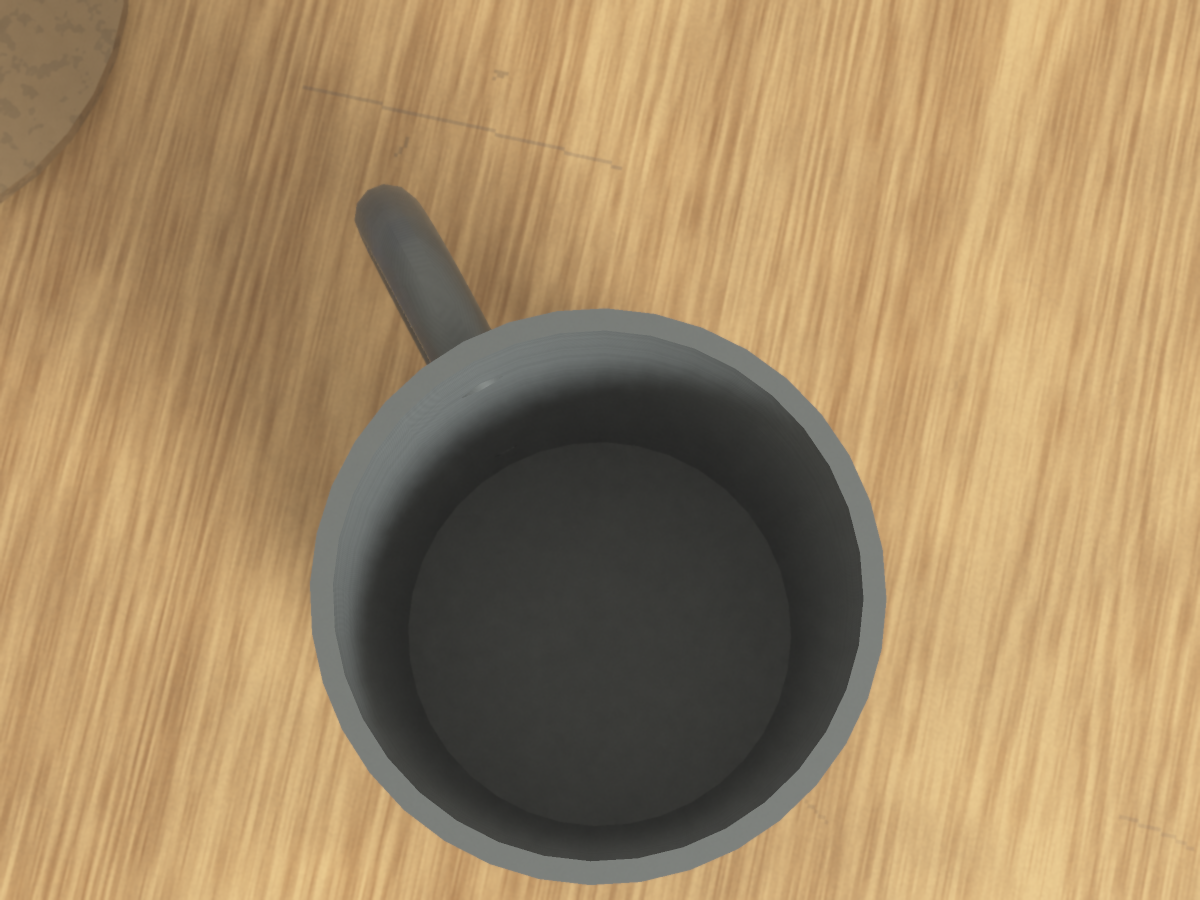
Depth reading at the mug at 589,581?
381 mm.
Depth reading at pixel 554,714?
378 mm.
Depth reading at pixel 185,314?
392 mm.
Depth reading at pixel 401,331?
391 mm.
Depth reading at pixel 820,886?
378 mm.
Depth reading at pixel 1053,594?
385 mm.
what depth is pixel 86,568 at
386 mm.
